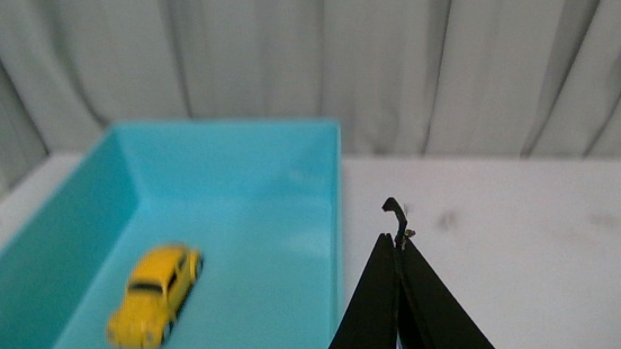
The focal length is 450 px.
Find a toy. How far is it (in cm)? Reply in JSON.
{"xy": [162, 278], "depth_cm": 36.9}
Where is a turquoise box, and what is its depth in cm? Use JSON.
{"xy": [230, 343], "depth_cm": 36.4}
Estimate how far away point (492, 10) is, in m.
0.473
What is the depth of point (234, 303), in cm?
39.9
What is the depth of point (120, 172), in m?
0.480
